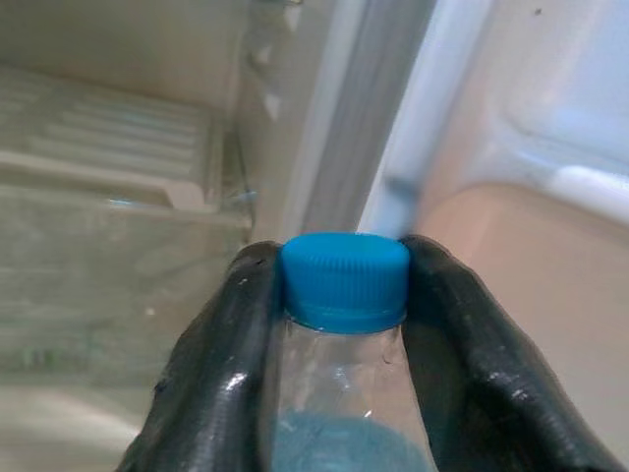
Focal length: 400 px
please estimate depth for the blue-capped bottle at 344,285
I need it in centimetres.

About 8.3 cm.

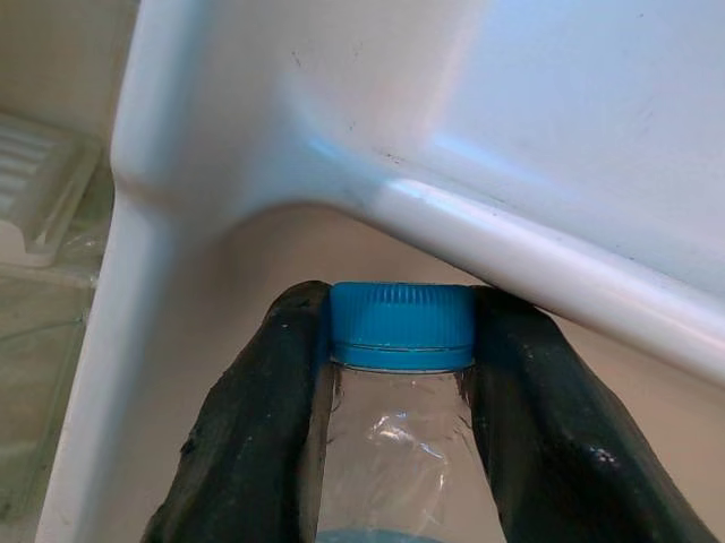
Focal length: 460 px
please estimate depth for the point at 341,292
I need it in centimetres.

About 8.9 cm.

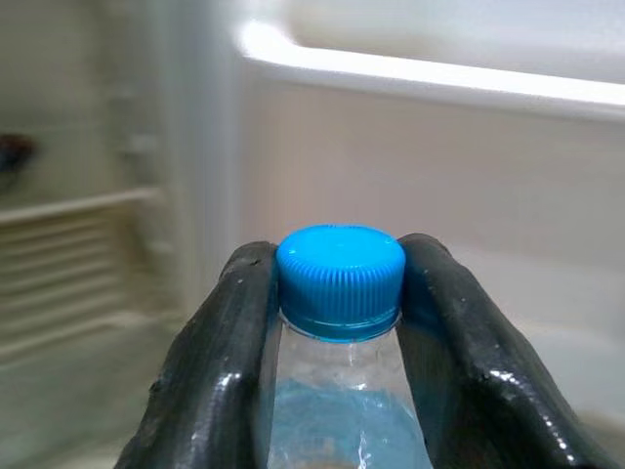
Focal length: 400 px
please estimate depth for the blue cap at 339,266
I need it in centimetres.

About 8.0 cm.

